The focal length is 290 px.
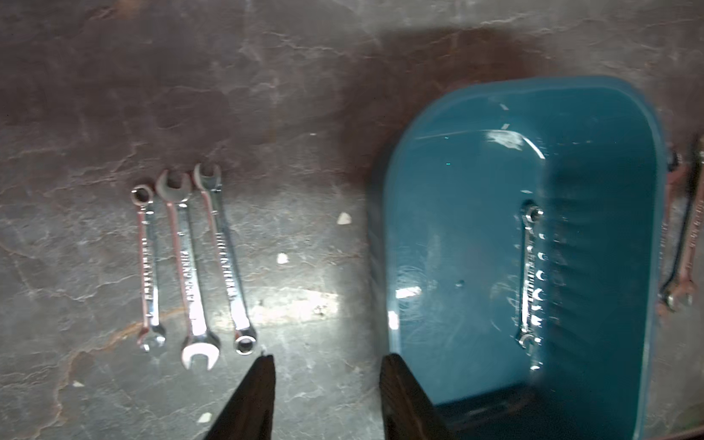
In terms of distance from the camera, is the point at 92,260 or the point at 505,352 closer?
the point at 92,260

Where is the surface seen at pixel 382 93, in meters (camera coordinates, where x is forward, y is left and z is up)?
(0.190, -0.020, 0.079)

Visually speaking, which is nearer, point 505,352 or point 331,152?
point 331,152

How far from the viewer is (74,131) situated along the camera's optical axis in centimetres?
14.6

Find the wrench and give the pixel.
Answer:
[531, 275]

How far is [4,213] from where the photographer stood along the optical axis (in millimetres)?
144

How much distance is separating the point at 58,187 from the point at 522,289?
0.32 metres

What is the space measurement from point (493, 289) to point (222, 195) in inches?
8.37

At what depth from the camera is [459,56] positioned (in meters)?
0.20

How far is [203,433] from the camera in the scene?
0.20 m

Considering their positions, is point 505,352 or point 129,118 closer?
point 129,118

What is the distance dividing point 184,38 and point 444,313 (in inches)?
9.68

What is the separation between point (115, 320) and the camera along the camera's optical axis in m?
0.17

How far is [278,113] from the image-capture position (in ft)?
0.57

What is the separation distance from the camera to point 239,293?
18.5 cm

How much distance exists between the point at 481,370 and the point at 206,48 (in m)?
0.30

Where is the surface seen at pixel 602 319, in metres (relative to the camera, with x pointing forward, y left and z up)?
(0.207, -0.163, -0.061)

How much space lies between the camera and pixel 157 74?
0.501 ft
